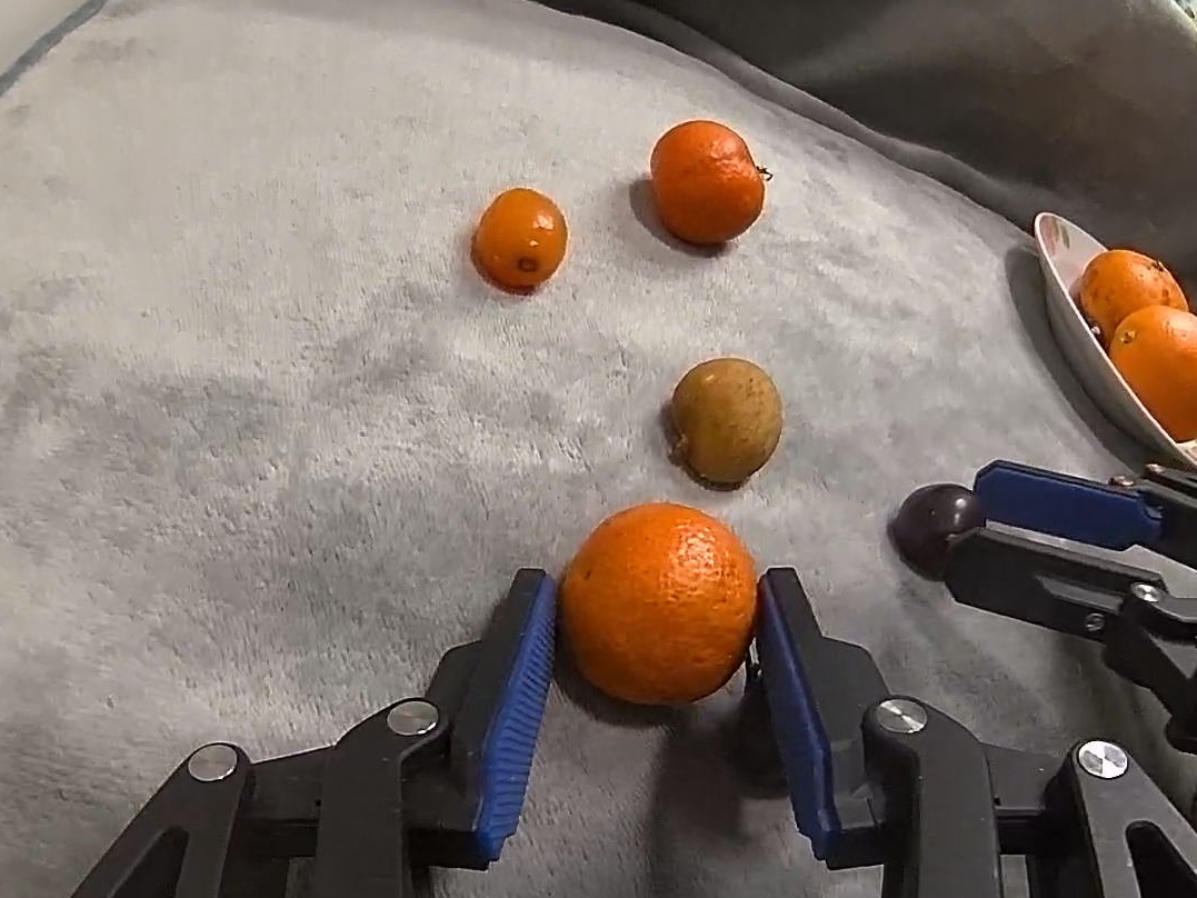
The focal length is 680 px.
- If a pointer landed on the small orange fruit @ (660, 588) when it was meant for the tangerine @ (1117, 282), which direction would correct it, left or right?
- right
- In the camera image, which way does the gripper travel when it goes straight from the tangerine @ (1117, 282) over to the smaller orange fruit @ (518, 242): right or left?
- left
